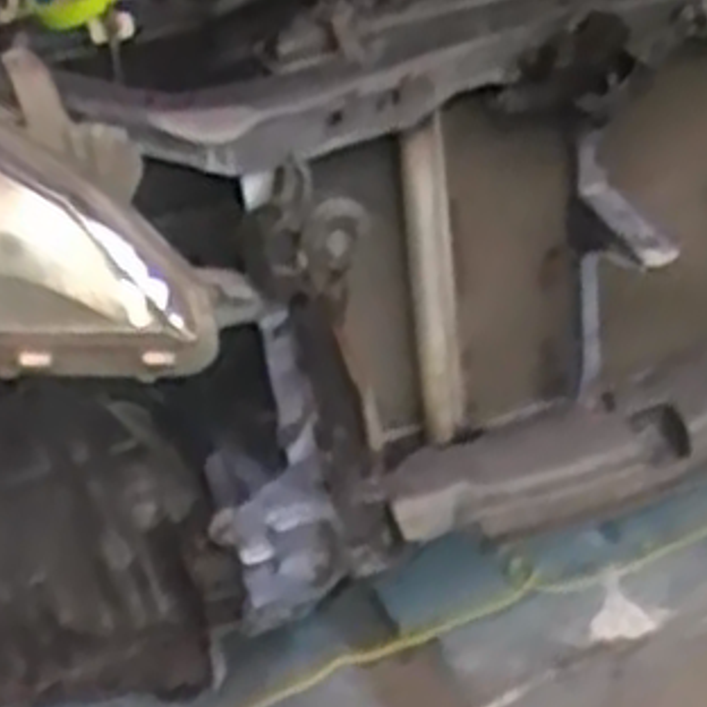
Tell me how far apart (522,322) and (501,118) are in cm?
28.3

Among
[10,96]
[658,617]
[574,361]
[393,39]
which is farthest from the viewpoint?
[658,617]

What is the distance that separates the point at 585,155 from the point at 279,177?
1.024 ft

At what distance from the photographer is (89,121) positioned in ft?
4.211

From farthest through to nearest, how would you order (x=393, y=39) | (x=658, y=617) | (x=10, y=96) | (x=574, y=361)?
1. (x=658, y=617)
2. (x=574, y=361)
3. (x=393, y=39)
4. (x=10, y=96)

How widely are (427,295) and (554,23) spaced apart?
29.5 cm

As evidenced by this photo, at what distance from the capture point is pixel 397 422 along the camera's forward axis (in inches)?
61.69

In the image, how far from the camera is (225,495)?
4.969ft

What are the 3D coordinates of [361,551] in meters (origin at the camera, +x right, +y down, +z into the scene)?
(0.008, 0.198, 1.468)

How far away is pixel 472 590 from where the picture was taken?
1.951 meters

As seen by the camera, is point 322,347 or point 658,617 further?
point 658,617

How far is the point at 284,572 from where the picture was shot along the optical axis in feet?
4.794

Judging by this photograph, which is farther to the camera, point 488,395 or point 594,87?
point 488,395

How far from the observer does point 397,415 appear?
1565 mm

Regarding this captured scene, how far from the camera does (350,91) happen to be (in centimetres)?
129.9

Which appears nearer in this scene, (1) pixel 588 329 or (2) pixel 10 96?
(2) pixel 10 96

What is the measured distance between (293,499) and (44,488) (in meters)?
0.257

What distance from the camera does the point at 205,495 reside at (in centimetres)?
151.6

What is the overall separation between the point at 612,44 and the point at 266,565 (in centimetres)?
58.7

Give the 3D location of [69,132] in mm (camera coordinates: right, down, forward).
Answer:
(-238, -183, 1276)

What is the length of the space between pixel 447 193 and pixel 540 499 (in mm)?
317

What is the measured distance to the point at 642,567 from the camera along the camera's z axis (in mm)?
1978

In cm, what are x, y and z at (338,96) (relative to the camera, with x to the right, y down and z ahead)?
(-1.2, -21.8, 130.0)
